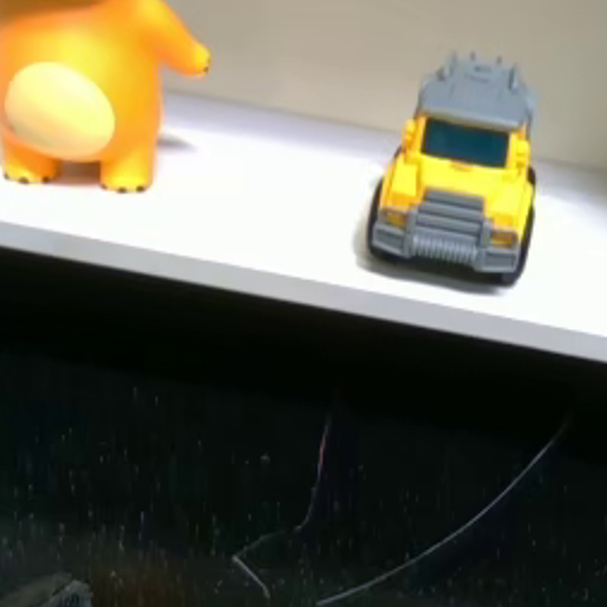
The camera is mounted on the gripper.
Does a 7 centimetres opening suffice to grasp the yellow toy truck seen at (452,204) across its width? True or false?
true

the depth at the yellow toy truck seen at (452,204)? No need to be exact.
28 centimetres

